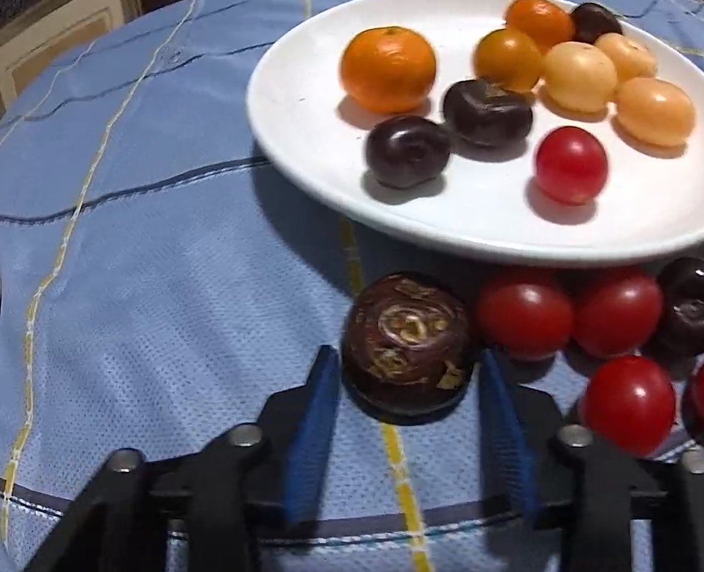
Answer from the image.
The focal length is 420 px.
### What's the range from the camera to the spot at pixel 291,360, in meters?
Roughly 0.136 m.

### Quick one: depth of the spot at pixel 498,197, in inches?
6.0 in.

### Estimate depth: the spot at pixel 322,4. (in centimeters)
34.6 cm.

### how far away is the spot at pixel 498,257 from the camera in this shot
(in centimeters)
10.6 cm or so.

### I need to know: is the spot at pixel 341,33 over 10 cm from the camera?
Yes

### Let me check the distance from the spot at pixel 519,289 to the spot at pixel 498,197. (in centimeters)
Just about 5.6 cm.

